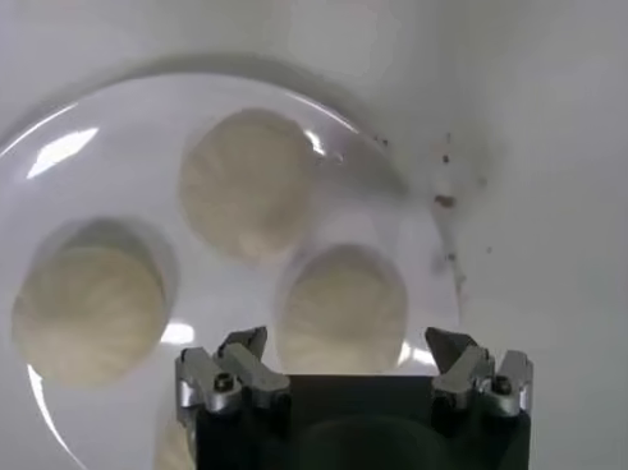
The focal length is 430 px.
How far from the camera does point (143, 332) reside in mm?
252

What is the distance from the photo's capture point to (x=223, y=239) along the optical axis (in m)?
0.27

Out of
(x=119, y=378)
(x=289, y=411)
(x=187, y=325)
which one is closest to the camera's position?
(x=289, y=411)

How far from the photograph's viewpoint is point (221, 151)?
0.26 metres

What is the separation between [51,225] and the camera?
258mm

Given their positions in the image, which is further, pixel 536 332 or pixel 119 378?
pixel 536 332

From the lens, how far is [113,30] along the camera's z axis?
271 millimetres

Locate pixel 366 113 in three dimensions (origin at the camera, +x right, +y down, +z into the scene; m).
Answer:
(0.036, -0.082, 0.287)

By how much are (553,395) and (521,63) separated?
24.2cm

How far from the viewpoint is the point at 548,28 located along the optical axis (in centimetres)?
29.9

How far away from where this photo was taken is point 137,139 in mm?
259

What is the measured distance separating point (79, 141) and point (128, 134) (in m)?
0.03

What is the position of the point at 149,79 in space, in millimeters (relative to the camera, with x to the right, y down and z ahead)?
(-96, -91, 251)

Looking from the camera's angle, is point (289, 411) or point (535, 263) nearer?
point (289, 411)

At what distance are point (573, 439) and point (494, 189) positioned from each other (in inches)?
7.67

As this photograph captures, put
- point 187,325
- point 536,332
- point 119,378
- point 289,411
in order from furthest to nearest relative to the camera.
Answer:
point 536,332, point 187,325, point 119,378, point 289,411

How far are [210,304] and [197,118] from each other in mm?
116

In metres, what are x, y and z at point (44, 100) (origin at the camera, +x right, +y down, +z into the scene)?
(-0.167, -0.083, 0.268)

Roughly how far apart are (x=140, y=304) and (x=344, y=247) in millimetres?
129

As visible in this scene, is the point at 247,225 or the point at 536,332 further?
the point at 536,332

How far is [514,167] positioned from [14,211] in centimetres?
32.2

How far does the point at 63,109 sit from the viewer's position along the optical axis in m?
0.25

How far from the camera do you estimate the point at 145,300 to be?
254 mm
